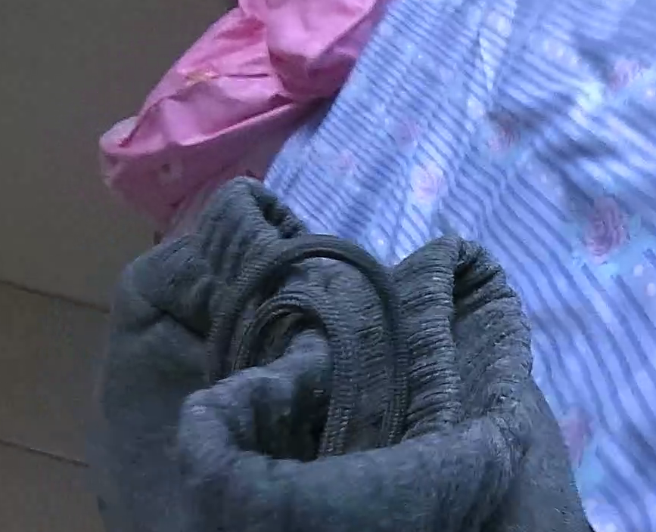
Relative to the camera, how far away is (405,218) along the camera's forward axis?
0.253m

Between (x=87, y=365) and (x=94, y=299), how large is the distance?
46.1cm

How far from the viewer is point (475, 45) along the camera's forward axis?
0.823ft

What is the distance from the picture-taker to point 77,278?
2.235 meters

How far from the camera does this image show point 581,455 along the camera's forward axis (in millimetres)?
101

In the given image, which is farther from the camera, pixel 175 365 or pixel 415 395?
pixel 175 365

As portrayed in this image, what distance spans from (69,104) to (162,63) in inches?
18.41

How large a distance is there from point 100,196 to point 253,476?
2283 millimetres

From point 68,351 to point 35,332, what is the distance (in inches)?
8.47

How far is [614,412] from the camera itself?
9.6 cm

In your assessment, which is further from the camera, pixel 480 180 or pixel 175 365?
pixel 480 180

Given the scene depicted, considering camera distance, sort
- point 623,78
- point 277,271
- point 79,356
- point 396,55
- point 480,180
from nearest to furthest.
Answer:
point 277,271, point 623,78, point 480,180, point 396,55, point 79,356

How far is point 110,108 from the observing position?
72.33 inches

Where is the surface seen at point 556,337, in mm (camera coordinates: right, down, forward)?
(67, 19, 126)

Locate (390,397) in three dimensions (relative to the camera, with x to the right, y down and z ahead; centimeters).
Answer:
(1.2, 2.6, 8.9)

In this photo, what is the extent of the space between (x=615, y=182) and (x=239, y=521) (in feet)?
0.448

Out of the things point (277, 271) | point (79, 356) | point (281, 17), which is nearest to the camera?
point (277, 271)

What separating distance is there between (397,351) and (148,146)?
1.994 feet

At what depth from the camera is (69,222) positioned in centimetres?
208.4

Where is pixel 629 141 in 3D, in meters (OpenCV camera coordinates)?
(0.092, -0.046, 0.125)

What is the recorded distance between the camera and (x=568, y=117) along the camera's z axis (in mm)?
158

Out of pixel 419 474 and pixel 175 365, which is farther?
pixel 175 365

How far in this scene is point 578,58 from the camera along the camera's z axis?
0.163 metres
